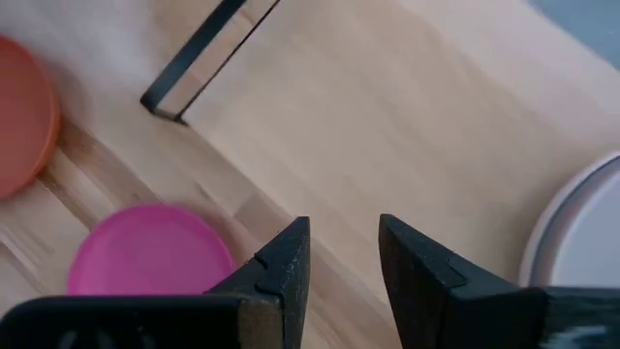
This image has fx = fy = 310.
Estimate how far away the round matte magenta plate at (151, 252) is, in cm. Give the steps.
True size ≈ 16.9 cm
Opposite edges: (79, 249), (227, 249)
Size in pixels = 227 − 79 = 148 px
Depth = focal length × true size ÷ size in pixels = 310 × 16.9 ÷ 148 = 35.4 cm
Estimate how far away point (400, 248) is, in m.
0.083
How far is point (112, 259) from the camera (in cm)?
36.2
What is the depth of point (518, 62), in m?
0.190
